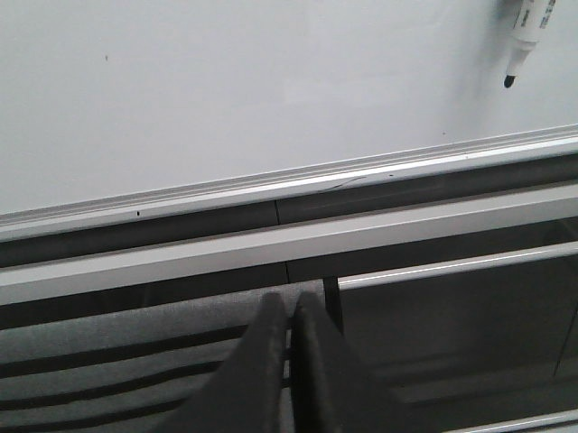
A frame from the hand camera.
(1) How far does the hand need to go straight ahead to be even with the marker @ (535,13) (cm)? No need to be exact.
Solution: 14 cm.
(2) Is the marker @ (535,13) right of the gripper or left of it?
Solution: Looks like right.
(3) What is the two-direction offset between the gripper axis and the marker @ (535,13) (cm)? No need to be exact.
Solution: Move 12 cm to the right and 8 cm up.
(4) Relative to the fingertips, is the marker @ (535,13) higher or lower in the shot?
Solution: In the shot, the marker @ (535,13) appears higher than the fingertips.
